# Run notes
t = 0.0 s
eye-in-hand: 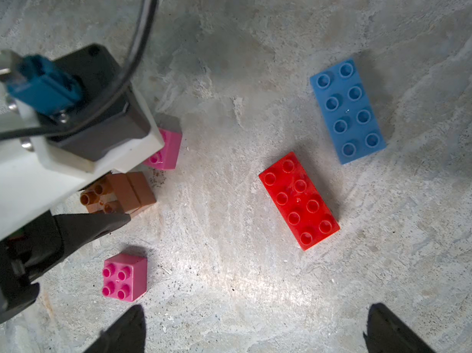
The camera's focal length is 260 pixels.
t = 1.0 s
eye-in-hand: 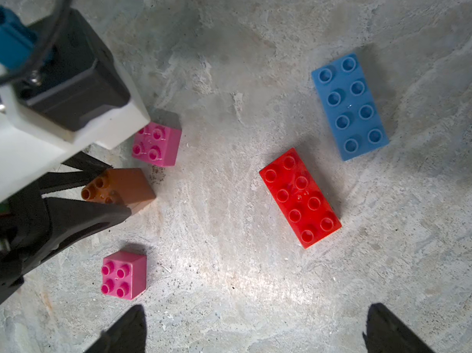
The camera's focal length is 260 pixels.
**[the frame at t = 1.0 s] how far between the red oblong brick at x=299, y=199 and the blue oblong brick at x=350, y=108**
Approximately 6.7 cm.

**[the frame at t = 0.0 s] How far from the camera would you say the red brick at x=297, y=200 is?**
I'd say 18.7 cm.

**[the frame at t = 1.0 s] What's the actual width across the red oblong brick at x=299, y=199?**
I'd say 3.1 cm.

